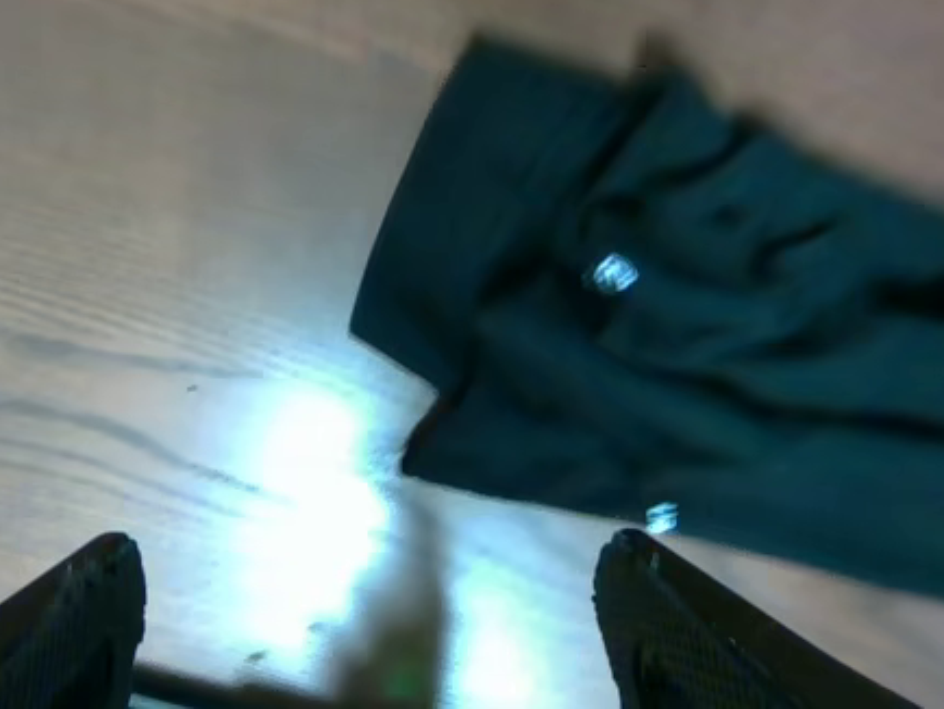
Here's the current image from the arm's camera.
How far does the black fabric seen at (805, 390) sit from the gripper fingertips (m)? -> Approx. 0.358 m
